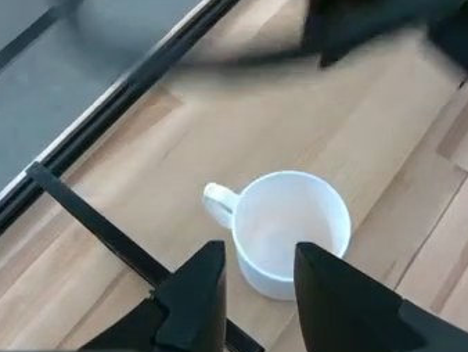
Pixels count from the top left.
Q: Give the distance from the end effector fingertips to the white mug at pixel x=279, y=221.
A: I estimate 0.255m.
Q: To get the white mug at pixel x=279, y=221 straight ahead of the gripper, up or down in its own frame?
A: You'd move down.
